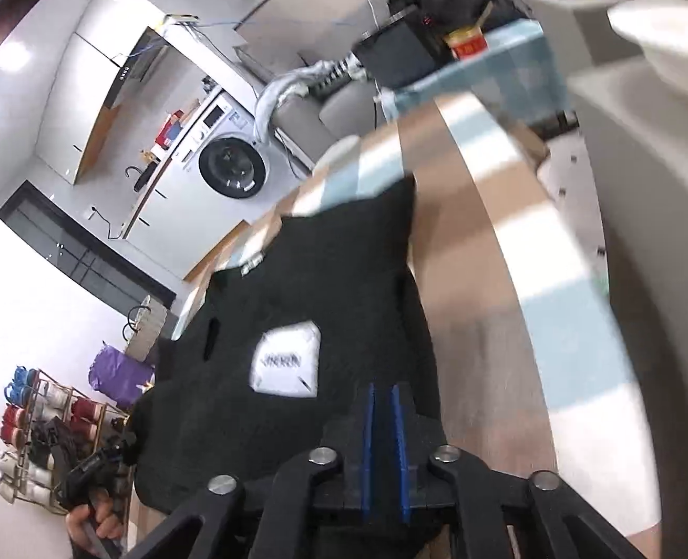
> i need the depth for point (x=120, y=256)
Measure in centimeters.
291.6 centimeters.
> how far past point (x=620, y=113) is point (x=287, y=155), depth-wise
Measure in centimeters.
197.3 centimeters.
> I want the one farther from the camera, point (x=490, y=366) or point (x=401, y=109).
Point (x=401, y=109).
